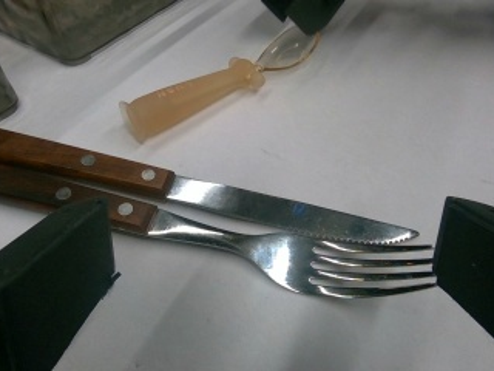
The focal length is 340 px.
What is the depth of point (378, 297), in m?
0.125
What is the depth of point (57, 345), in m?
0.068
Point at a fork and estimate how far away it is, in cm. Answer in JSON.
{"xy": [318, 266], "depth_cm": 13.0}
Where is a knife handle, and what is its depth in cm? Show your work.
Position in the image: (2, 146)
Endpoints: (59, 174), (66, 145)
Size in the image = sqrt((66 - 59)**2 + (174 - 145)**2) = 30 px
Real size ~ 1.3 cm
Distance = focal length * real size / size in the image = 340 * 1.3 / 30 = 14.7 cm
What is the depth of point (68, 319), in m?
0.071
